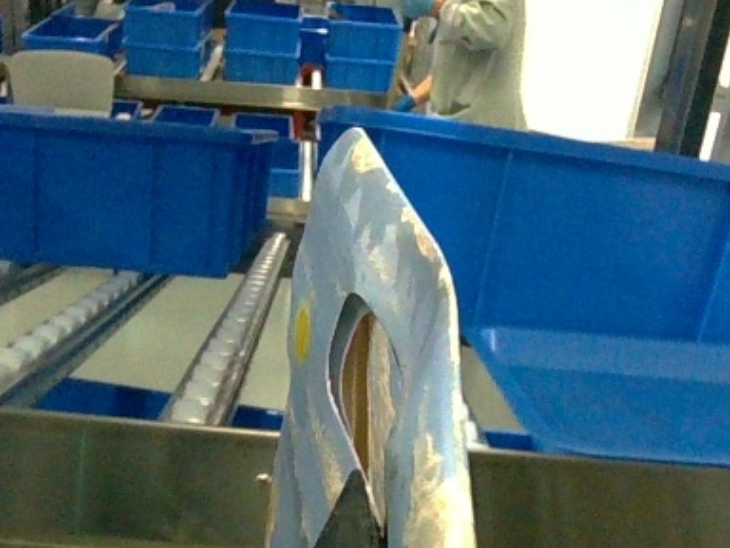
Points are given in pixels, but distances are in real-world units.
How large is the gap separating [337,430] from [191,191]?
0.725 meters

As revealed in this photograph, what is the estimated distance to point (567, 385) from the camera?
0.514 m

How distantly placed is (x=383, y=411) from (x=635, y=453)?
0.346 m

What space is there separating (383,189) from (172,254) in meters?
0.742

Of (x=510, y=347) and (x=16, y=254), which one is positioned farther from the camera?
(x=16, y=254)

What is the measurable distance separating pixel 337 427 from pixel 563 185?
481 mm

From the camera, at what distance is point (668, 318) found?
60.7 cm

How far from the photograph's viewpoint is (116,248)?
819mm

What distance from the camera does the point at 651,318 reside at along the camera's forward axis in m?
0.606

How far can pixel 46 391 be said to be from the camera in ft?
1.824

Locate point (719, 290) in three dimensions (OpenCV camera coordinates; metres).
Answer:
(0.270, 0.013, 0.604)

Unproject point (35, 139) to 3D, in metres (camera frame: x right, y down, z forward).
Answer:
(-0.346, -0.141, 0.788)

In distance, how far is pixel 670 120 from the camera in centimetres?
114.4

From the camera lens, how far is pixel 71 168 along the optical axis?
0.796 m

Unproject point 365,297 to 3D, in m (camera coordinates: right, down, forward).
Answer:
(0.000, 0.004, 0.112)

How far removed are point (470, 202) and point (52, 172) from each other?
47.3 centimetres

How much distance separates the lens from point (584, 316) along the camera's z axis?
59.9 centimetres

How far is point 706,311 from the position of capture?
605 mm

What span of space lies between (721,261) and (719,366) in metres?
0.082
